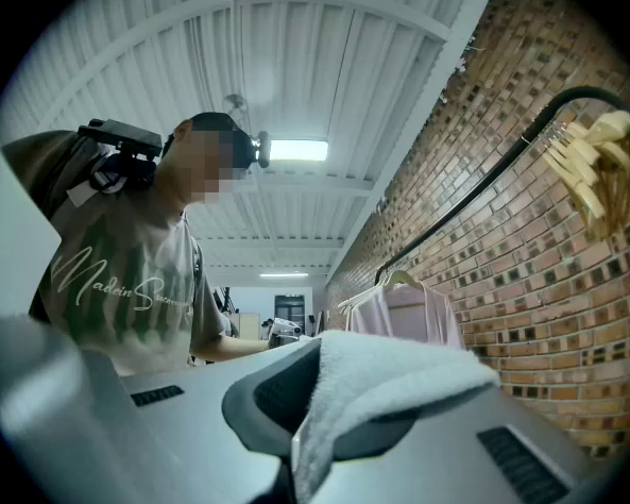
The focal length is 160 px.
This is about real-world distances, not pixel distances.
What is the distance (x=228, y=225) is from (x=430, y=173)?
9.145 feet

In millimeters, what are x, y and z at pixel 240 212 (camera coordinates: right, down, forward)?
(-1106, -597, 2299)

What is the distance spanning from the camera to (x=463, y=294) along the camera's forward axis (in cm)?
62.2

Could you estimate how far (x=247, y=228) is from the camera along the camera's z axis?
8.790 ft

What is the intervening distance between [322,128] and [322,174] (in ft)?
1.809

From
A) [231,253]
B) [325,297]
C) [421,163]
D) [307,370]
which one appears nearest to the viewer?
[307,370]

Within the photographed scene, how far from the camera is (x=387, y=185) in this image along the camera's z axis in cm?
139.4

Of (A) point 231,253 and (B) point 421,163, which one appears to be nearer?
(B) point 421,163

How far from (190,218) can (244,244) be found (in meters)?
1.047

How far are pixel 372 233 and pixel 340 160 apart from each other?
87.5 cm

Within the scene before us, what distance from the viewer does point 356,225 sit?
2200mm

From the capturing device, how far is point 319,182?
1.757 m

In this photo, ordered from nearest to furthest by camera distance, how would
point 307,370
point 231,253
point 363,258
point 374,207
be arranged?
point 307,370 < point 374,207 < point 363,258 < point 231,253

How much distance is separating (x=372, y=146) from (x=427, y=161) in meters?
0.777

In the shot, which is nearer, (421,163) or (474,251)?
(474,251)

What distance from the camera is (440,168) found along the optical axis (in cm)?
76.9

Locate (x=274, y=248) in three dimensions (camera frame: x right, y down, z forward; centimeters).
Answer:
(-75.8, -7.2, 302.0)

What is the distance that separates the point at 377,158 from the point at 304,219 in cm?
137.9

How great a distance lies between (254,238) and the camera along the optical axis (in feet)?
9.854

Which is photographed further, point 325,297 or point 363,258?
point 325,297

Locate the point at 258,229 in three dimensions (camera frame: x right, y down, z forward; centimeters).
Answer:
(-96.8, -39.6, 273.0)

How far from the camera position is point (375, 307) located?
521mm

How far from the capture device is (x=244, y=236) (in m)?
2.914
